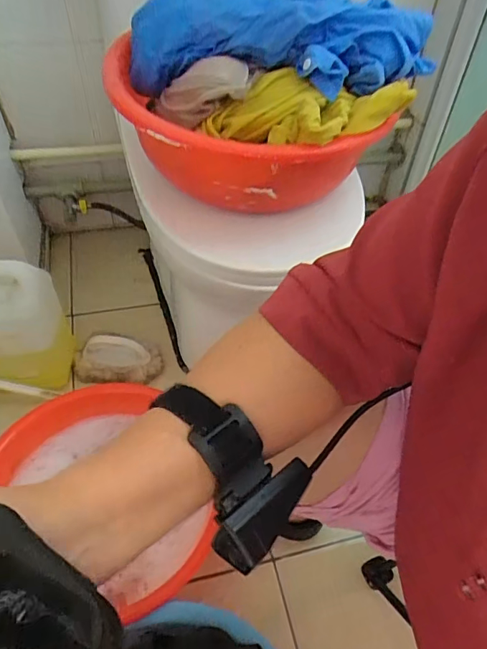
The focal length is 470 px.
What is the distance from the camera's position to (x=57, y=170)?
1115 millimetres

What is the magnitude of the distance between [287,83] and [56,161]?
731mm

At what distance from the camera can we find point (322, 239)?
0.75 meters

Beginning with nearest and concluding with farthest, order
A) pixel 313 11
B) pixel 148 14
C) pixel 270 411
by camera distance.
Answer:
pixel 270 411
pixel 313 11
pixel 148 14

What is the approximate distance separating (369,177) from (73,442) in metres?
1.01

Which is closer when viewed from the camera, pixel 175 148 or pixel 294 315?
pixel 294 315

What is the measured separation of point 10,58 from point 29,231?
360 mm

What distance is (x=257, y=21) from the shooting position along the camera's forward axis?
0.52 m

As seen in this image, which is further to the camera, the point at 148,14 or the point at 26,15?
the point at 26,15

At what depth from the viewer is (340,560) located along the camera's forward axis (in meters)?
0.76

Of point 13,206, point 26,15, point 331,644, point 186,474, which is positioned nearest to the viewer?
point 186,474

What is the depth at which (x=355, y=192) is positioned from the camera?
69.0cm

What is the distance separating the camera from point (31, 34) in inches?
34.88

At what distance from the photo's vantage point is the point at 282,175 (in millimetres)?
559

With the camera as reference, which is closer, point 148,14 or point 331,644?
point 148,14

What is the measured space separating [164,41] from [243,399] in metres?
0.47

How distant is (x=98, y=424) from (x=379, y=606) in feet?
1.85

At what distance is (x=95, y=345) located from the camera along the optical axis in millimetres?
991

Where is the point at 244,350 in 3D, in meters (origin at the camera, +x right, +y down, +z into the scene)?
(0.001, 0.017, 0.302)

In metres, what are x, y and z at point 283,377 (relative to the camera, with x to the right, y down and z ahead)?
(0.025, 0.033, 0.293)

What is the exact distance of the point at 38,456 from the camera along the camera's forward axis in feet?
2.67

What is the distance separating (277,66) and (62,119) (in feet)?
3.03

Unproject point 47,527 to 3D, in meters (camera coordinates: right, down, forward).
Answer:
(-0.094, 0.097, 0.225)
